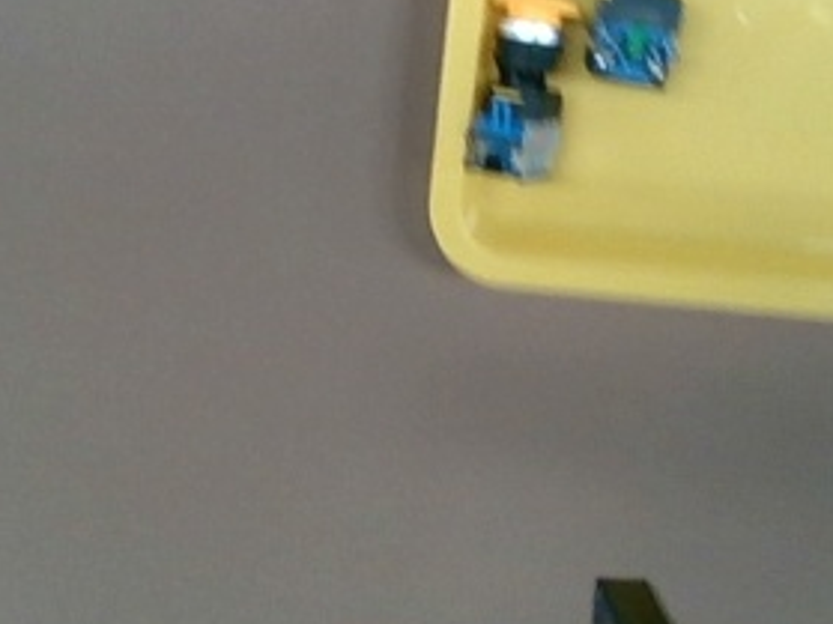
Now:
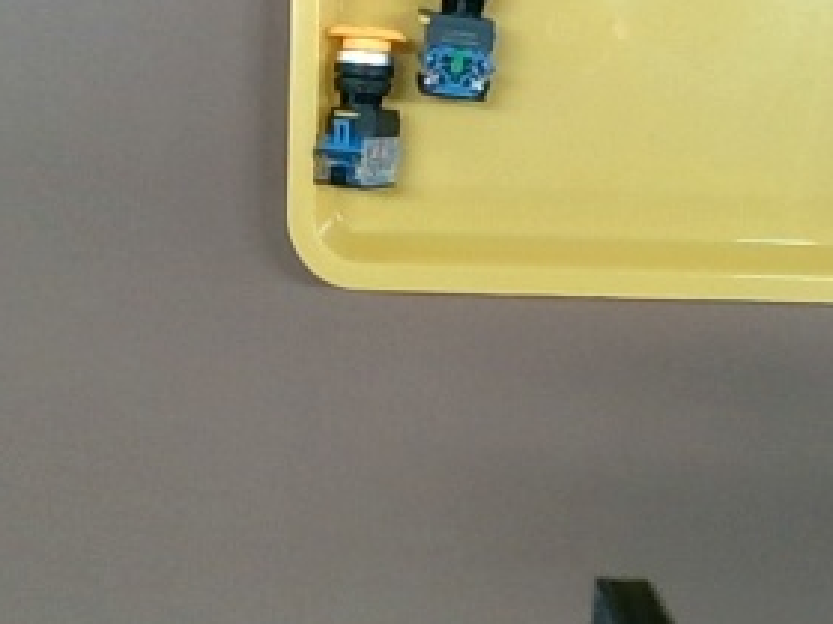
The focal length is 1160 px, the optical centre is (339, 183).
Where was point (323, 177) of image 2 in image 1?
[475, 162]
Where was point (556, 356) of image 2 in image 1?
[709, 369]
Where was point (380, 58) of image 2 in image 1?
[549, 33]
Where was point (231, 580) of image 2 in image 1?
[333, 577]
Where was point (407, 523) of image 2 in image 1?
[528, 533]
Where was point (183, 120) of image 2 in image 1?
[317, 85]
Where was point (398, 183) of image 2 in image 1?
[555, 173]
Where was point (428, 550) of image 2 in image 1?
[548, 562]
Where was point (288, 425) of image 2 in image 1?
[407, 421]
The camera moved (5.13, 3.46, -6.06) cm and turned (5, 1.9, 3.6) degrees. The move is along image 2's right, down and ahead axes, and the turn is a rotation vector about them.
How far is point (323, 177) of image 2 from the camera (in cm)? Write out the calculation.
Same point in image 1: (475, 162)
Lens distortion: small
Corrected for the turn = (475, 162) rotated by (-5, -1.9, -3.6) degrees = (438, 256)
Shift in x = 438 - 323 = 115 px
Pixels from centre = 438 - 339 = 99 px
Depth = (focal length × move right - pixels from centre × move ahead) / shift = (1160 × 5.13 - 99 × (-6.06)) / 115 = (5950.8 - (-599.94)) / 115 = 6550.74 / 115 = 57.0 cm
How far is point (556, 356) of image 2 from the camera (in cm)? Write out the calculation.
Same point in image 1: (709, 369)
Lens distortion: small
Corrected for the turn = (709, 369) rotated by (-5, -1.9, -3.6) degrees = (687, 449)
Shift in x = 687 - 556 = 131 px
Pixels from centre = 687 - 339 = 348 px
Depth = (focal length × move right - pixels from centre × move ahead) / shift = (1160 × 5.13 - 348 × (-6.06)) / 131 = (5950.8 - (-2108.88)) / 131 = 8059.68 / 131 = 61.5 cm
